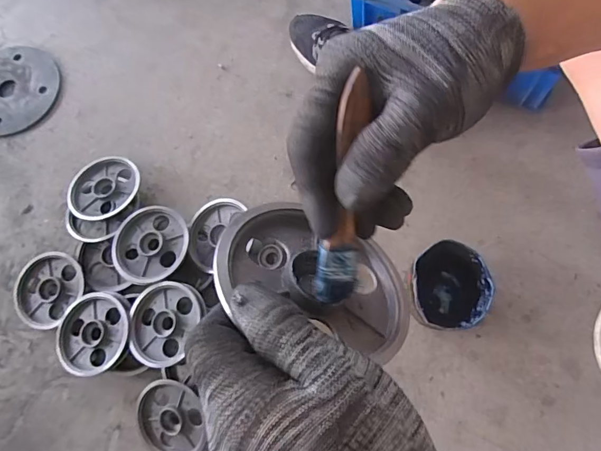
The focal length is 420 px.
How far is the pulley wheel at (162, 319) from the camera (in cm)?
64.4
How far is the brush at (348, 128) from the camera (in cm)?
22.0
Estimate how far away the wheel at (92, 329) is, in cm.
67.7
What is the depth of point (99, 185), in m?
0.728
